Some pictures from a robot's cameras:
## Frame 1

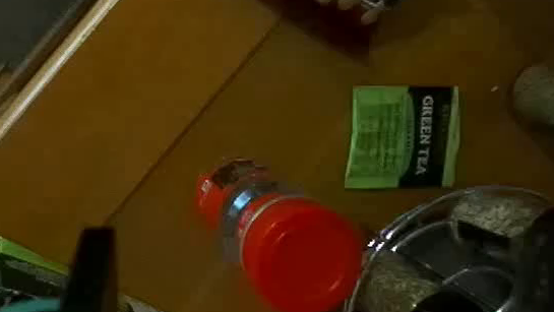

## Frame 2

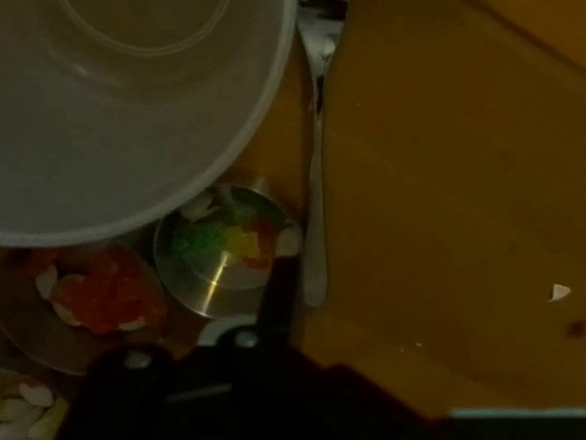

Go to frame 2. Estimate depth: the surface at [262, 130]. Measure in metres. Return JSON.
{"estimate_m": 0.271}

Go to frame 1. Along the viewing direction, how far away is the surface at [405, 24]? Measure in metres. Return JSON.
{"estimate_m": 0.485}

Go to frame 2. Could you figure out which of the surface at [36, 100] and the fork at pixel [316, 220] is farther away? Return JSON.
{"estimate": "fork at pixel [316, 220]"}

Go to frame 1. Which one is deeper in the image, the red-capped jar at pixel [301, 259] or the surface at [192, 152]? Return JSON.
{"estimate": "surface at [192, 152]"}

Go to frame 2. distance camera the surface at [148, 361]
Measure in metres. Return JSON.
{"estimate_m": 0.110}

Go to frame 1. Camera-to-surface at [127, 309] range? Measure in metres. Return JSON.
{"estimate_m": 0.425}

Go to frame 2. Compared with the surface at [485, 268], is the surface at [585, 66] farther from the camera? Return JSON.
{"estimate": false}

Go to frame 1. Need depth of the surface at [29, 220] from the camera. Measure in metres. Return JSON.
{"estimate_m": 0.431}

